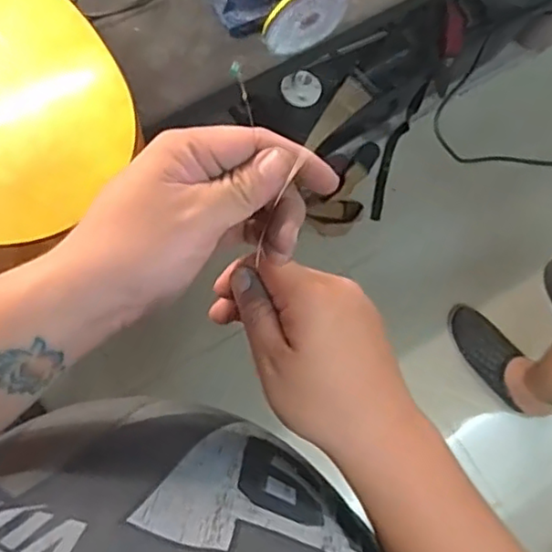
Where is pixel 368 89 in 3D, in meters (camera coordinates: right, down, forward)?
(0.189, -0.384, 1.282)

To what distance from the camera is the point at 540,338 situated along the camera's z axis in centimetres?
146.5

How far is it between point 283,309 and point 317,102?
96.3 cm

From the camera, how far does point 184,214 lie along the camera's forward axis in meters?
0.30

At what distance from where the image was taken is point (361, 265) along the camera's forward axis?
5.198 feet

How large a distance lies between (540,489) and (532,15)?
1097mm

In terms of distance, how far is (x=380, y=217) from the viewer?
1.64 meters

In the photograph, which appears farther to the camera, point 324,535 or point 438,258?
point 438,258

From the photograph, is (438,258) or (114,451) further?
(438,258)

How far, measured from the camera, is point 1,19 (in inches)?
26.76

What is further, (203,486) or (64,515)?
(203,486)

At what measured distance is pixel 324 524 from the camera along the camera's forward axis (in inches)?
13.59

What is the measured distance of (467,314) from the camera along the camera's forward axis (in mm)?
1545

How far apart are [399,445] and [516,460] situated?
1329 mm

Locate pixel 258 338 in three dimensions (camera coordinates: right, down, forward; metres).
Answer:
(-0.011, 0.036, 0.383)

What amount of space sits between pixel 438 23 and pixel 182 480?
122.0cm

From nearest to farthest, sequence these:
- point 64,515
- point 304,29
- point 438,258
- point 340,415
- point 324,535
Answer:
point 64,515, point 324,535, point 340,415, point 304,29, point 438,258

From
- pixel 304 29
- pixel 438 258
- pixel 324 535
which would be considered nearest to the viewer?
pixel 324 535

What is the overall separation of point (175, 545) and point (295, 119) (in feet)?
3.48

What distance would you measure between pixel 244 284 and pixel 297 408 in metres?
0.08

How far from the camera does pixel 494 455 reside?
1575 millimetres

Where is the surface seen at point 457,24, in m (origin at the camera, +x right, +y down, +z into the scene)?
(0.378, -0.526, 1.296)

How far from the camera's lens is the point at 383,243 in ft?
5.31
